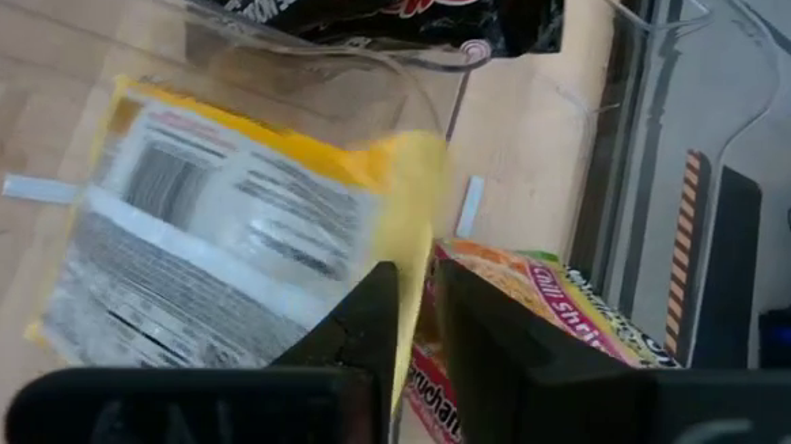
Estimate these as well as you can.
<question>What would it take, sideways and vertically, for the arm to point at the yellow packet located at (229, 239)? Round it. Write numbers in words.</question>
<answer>five centimetres to the left, zero centimetres up</answer>
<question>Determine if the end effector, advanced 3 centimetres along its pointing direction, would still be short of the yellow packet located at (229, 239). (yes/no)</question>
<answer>no</answer>
